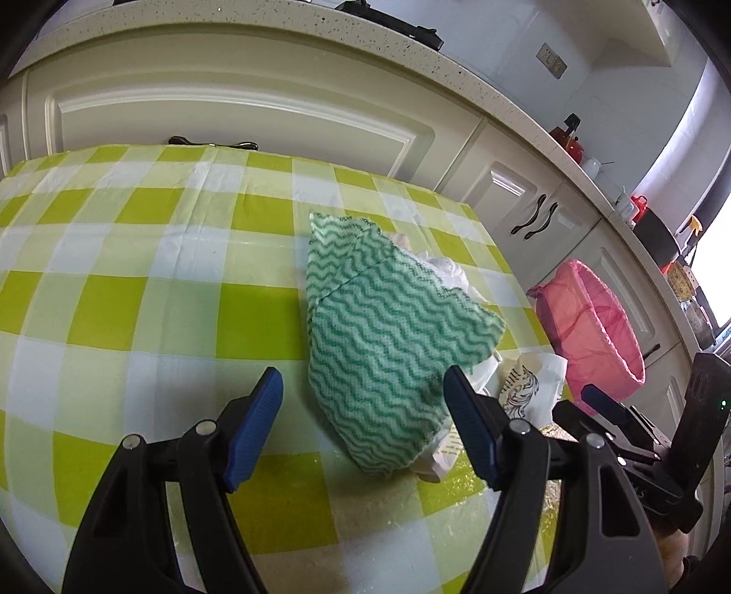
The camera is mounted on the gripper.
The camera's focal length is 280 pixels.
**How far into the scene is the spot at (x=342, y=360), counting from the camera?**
5.2 inches

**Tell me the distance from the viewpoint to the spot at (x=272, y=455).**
5.2 inches

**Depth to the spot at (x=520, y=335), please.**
11.4 inches

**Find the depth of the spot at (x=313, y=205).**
10.8 inches

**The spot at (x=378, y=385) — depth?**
5.0 inches

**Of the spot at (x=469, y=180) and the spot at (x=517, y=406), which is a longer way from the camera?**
the spot at (x=469, y=180)

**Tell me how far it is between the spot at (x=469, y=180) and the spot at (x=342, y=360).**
17.8 inches

